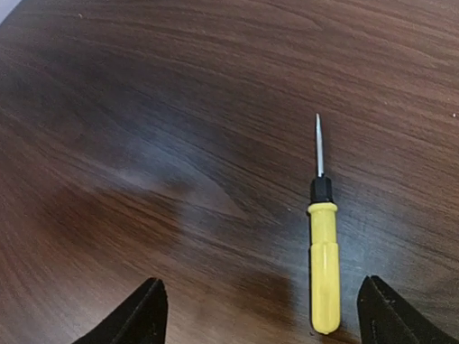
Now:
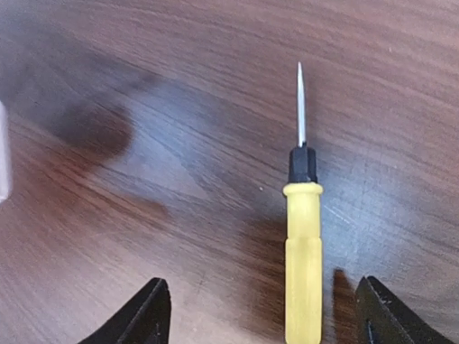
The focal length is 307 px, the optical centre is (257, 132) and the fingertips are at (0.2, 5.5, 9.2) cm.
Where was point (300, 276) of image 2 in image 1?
[323, 272]
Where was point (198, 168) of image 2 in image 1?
[238, 194]
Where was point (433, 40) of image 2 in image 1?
[419, 93]
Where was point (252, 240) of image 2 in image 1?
[282, 249]
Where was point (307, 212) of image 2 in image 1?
[326, 224]
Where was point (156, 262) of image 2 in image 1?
[202, 269]
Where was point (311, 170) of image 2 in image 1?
[329, 193]
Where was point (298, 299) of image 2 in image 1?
[322, 289]
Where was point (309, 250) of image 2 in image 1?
[329, 253]
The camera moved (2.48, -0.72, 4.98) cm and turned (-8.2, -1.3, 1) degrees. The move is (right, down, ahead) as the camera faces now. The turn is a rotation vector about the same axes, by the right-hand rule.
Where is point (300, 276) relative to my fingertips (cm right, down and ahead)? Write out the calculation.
Match in image 1: (323, 272)
Lens distortion: significant, but it mostly cancels in the depth
With the camera's turn undone = (323, 272) rotated by (8.2, 1.3, -1) degrees = (329, 221)
Parallax in y = 221 − 276 = -55 px
Pixels from centre = 221 − 132 = 89 px
Depth = (focal length × move down − pixels from centre × move ahead) / parallax = (307 × (-0.72) − 89 × 4.98) / (-55) = (-221.04 − 443.22) / (-55) = -664.26 / (-55) = 12.1 cm
Right of the camera ≈ 1.8 cm
Down from the camera ≈ 6.2 cm
Offset = (right, down, depth) − fingertips = (1.8, 6.2, 12.1) − (0.2, 5.5, 9.2) = (1.6, 0.7, 2.9) cm
Between the fingers? no
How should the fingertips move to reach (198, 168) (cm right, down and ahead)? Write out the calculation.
Match in image 1: (238, 194)
Lens distortion: small
With the camera's turn undone = (238, 194) rotated by (8.2, 1.3, -1) degrees = (246, 149)
Parallax in x = 246 − 198 = 48 px
Pixels from centre = 246 − 257 = -11 px
Depth = (focal length × move right − pixels from centre × move ahead) / parallax = (307 × 2.48 − (-11) × 4.98) / 48 = (761.36 − (-54.78)) / 48 = 816.14 / 48 = 17.0 cm
Right of the camera = (x − centre x) × depth / focal length = (198 − 257) × 17.0 / 307 = -3.3 cm
Down from the camera = (y − centre y) × depth / focal length = (168 − 132) × 17.0 / 307 = 2.0 cm
Offset = (right, down, depth) − fingertips = (-3.3, 2.0, 17.0) − (0.2, 5.5, 9.2) = (-3.5, -3.5, 7.8) cm
Between the fingers? no
